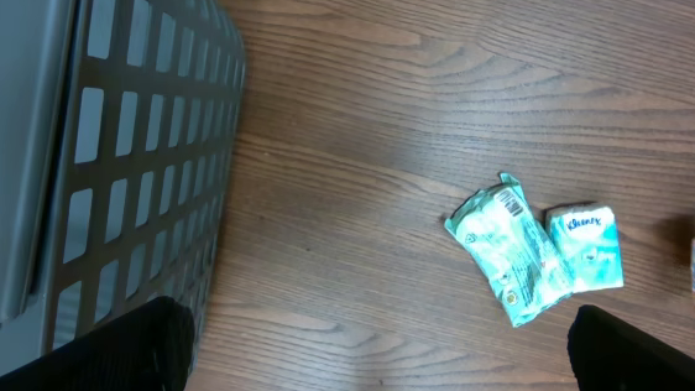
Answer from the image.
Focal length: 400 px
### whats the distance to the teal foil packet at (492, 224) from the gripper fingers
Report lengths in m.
The separation between the fingertips and the teal foil packet at (492, 224) measures 0.281 m.

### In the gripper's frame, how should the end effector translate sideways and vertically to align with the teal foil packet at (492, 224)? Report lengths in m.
Aligning the claw with the teal foil packet at (492, 224) in the tool frame takes 0.102 m right and 0.120 m down.

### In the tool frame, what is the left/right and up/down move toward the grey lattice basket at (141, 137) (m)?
Centering the claw on the grey lattice basket at (141, 137) means moving it 0.101 m left and 0.013 m up.

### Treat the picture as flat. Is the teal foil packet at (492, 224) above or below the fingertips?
The teal foil packet at (492, 224) appears above the fingertips in the picture.

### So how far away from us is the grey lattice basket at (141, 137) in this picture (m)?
The grey lattice basket at (141, 137) sits 0.171 m from the camera.

